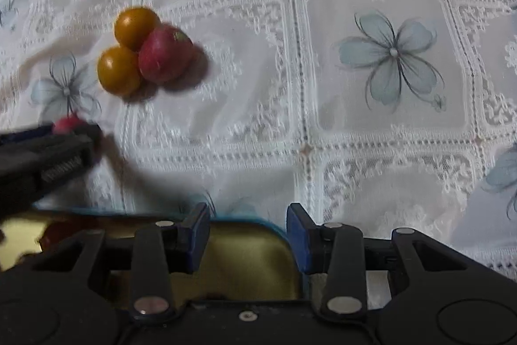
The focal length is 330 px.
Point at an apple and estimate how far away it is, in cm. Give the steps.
Location: (166, 52)
Edge pixels: (147, 80), (182, 31)
Size in pixels = sqrt((182 - 147)^2 + (80 - 31)^2) = 60 px
Real size ≈ 4.2 cm
Distance from the camera = focal length * real size / size in pixels = 330 * 4.2 / 60 = 23.1 cm
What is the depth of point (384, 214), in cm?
20.2
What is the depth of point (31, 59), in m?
0.257
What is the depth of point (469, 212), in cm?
15.4
